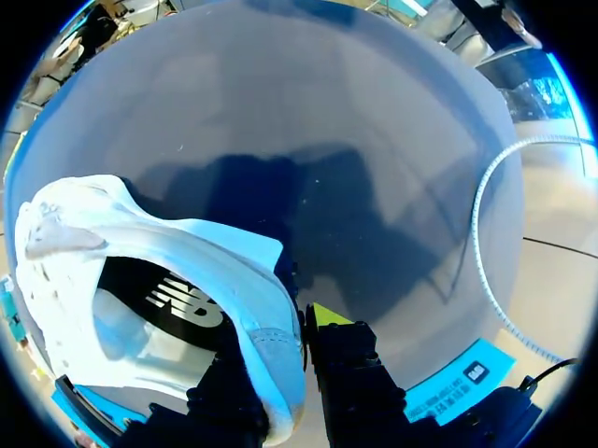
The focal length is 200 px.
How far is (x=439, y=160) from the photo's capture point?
0.177 meters

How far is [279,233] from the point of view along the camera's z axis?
6.17 inches

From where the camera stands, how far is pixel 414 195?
0.175 metres

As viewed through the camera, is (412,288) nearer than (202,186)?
No

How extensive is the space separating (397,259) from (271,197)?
13.6 centimetres

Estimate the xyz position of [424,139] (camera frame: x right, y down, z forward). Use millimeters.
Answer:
(142, -100, 171)

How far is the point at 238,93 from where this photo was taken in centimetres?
13.6

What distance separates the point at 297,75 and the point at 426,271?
247 millimetres

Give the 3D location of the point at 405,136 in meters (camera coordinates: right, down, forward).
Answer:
(0.112, -0.095, 0.166)

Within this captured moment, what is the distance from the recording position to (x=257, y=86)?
13.7 centimetres

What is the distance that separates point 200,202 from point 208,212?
0.036 feet

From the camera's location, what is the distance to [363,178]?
0.535 feet

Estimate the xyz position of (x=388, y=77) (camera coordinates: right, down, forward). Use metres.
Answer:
(0.102, -0.170, 0.155)

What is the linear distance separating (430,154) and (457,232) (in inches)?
4.27

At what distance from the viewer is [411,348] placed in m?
0.206

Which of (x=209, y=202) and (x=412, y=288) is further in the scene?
(x=412, y=288)

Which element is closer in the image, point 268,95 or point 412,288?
point 268,95

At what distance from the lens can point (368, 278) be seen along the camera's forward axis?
176 millimetres

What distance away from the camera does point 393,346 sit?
0.648 ft

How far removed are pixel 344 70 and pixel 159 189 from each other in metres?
0.206

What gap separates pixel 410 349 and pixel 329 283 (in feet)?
0.601
